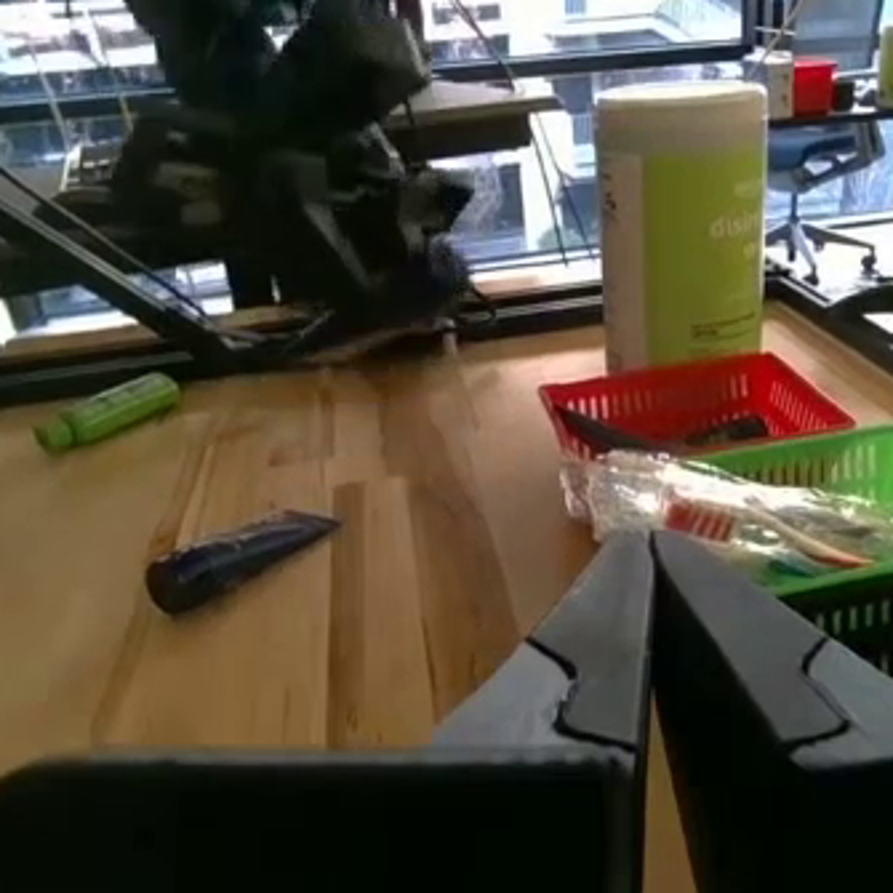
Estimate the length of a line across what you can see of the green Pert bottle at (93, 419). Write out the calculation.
Actual size ≈ 10.0 cm
Opposite edges: (42, 443), (175, 382)
Size in pixels = √((175 - 42)² + (443 - 382)²) = 146 px
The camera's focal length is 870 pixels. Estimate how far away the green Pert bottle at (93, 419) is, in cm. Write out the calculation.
Distance from the camera = focal length · actual size / size in pixels = 870 · 10.0 / 146 = 59.6 cm
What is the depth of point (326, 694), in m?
0.371
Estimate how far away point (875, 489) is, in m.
0.443
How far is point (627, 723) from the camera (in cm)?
6.1
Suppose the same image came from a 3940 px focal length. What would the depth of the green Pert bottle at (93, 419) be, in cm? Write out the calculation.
Distance from the camera = focal length · actual size / size in pixels = 3940 · 10.0 / 146 = 269.9 cm
